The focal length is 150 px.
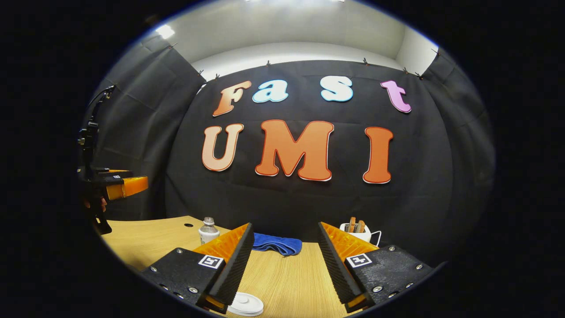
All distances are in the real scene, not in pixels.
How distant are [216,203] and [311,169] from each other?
54.6 cm

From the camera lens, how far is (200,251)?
0.232ft

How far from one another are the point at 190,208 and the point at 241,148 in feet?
1.88

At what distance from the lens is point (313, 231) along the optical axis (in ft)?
1.84

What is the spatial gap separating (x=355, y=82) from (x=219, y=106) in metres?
0.87

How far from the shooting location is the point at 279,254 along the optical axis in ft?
1.49

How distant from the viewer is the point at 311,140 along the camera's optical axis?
1.965 ft

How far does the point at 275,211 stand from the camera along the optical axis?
1.986 ft

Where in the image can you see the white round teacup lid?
[246, 305]

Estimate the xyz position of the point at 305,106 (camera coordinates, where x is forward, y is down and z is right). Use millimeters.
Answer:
(639, -316, 107)

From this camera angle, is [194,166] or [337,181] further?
[194,166]

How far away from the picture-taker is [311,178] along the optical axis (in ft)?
1.88

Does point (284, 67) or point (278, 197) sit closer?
point (278, 197)

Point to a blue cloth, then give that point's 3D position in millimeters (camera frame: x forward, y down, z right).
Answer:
[276, 244], at (471, 372, -27)

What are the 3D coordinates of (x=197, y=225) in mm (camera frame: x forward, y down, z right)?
(603, 408, -493)

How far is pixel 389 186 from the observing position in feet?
1.53

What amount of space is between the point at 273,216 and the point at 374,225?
47.7 centimetres

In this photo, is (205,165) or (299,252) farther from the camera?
(205,165)

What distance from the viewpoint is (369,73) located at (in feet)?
1.85

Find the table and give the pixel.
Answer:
(291, 282)
